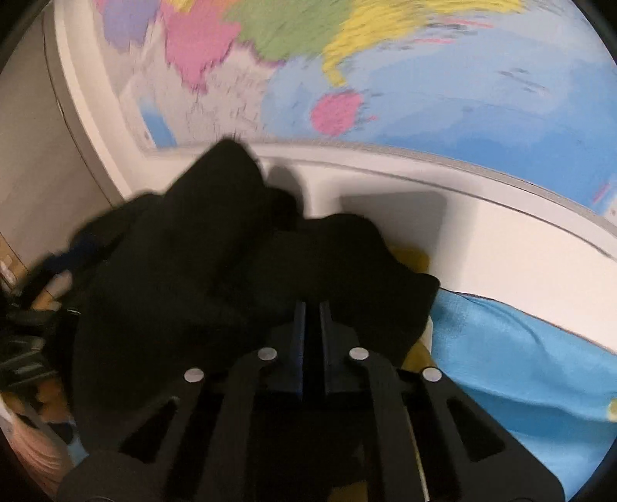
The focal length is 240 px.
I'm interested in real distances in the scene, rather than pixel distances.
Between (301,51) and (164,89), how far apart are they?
7.82 inches

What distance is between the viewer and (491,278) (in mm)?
116

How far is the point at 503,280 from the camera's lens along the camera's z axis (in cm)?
10.9

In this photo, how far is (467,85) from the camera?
5.8 cm

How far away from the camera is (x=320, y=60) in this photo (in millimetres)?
89

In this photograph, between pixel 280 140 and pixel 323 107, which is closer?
pixel 323 107

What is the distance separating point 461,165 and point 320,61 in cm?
8.4

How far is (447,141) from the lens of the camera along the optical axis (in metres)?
0.083

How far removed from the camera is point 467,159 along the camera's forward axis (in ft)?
0.273

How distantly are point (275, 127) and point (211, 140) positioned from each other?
0.316 ft

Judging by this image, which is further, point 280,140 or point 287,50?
point 280,140

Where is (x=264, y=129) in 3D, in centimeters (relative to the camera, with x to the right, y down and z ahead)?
(-3.2, -8.6, 15.1)

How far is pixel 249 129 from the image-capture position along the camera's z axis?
160 mm

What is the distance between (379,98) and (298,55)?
1.95 inches

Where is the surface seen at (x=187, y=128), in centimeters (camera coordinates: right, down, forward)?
(-13.5, -13.6, 21.3)

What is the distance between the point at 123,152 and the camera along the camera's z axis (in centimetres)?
50.2

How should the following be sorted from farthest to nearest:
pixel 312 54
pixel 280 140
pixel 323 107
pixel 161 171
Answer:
pixel 161 171
pixel 280 140
pixel 323 107
pixel 312 54
